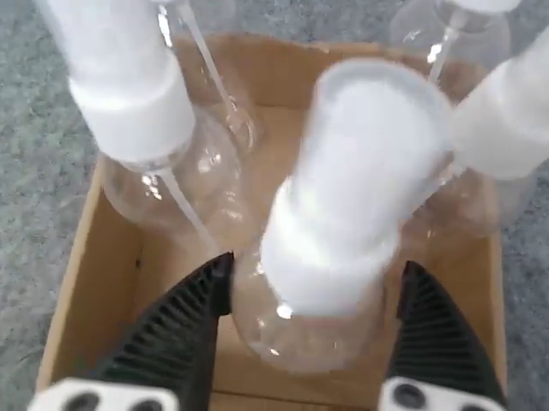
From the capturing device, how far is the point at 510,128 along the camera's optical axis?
3.42 inches

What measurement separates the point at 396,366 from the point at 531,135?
0.06 metres

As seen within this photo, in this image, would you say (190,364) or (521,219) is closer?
(190,364)

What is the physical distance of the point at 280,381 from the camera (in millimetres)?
177

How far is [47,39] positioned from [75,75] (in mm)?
222

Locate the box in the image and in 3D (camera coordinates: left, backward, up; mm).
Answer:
(87, 283), at (76, -151, -30)

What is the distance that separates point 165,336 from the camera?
95 millimetres

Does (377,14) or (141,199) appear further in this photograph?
(377,14)

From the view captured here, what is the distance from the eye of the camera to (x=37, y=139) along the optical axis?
0.23m

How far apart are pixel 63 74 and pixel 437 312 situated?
0.26m

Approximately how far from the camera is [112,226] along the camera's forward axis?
167 millimetres

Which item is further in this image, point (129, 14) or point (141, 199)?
point (141, 199)

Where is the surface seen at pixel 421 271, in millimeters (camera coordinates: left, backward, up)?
(-43, -120, -20)

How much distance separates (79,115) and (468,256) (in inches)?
8.89

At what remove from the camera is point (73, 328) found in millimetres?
143

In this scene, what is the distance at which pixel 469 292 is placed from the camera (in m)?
0.15

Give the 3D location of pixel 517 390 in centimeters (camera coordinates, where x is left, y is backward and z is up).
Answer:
(-10.5, -17.2, -8.2)

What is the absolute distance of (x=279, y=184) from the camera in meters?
0.21
